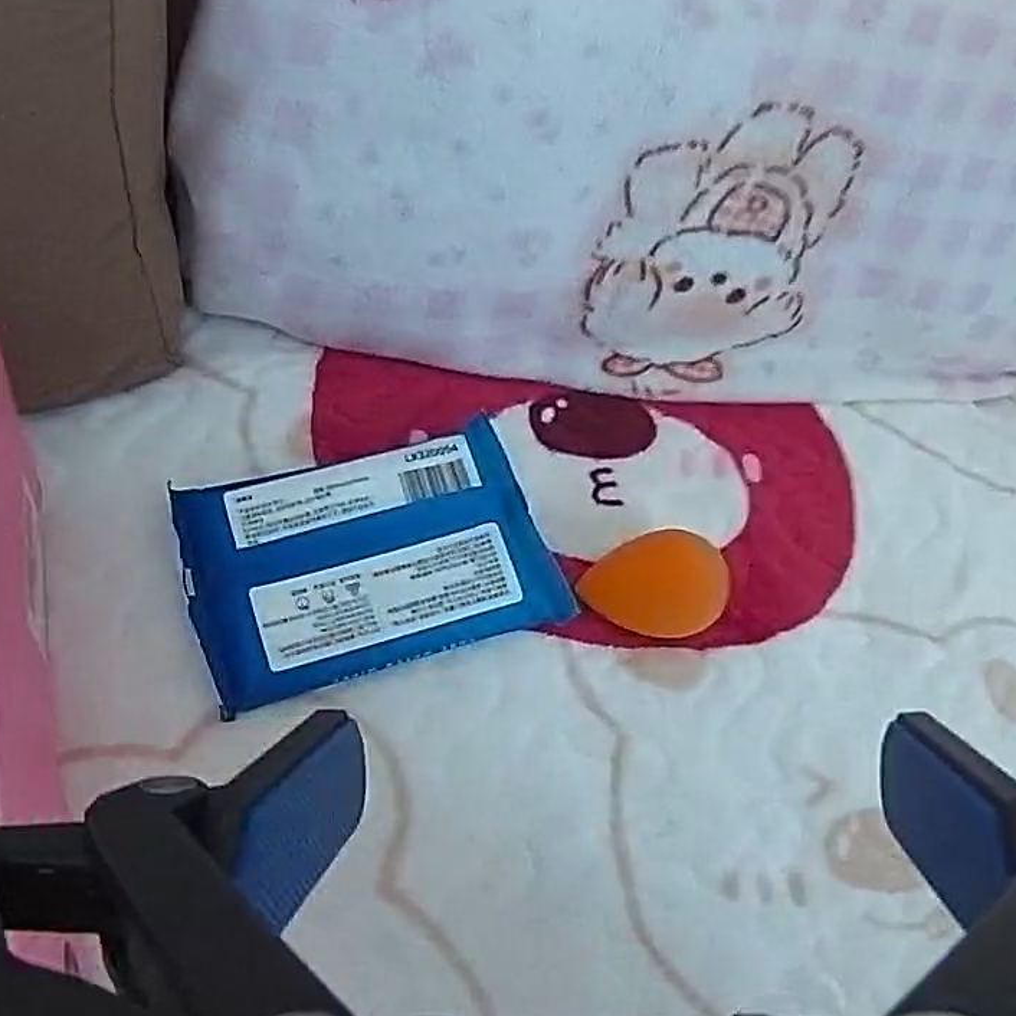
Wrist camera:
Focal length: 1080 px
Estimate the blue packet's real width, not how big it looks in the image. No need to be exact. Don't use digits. seven centimetres
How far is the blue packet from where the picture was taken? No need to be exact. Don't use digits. thirty-six centimetres
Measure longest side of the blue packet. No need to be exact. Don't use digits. twelve centimetres
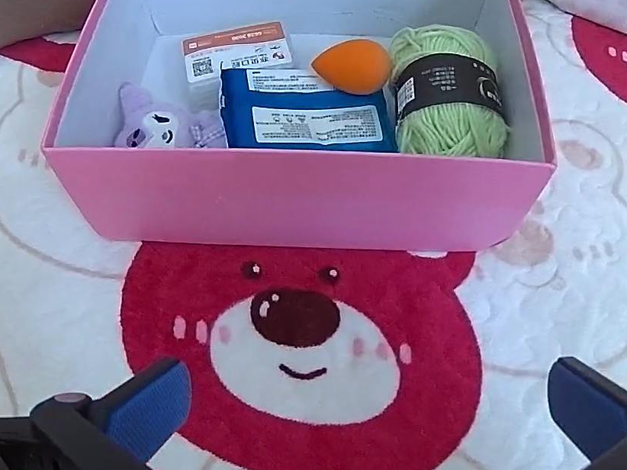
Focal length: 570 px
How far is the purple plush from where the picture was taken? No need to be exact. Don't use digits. thirty-seven centimetres
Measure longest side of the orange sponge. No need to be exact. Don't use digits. six centimetres
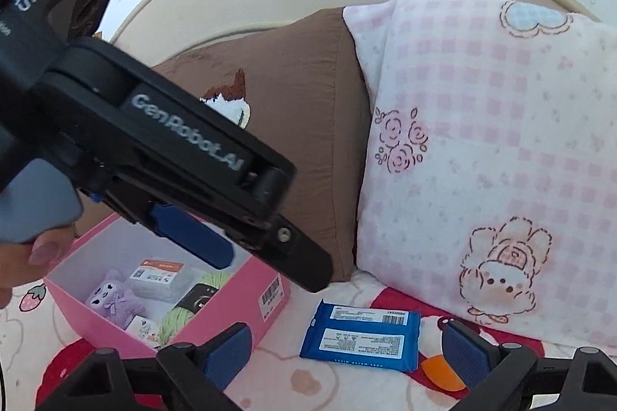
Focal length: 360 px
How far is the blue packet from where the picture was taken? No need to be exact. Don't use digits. thirty-nine centimetres
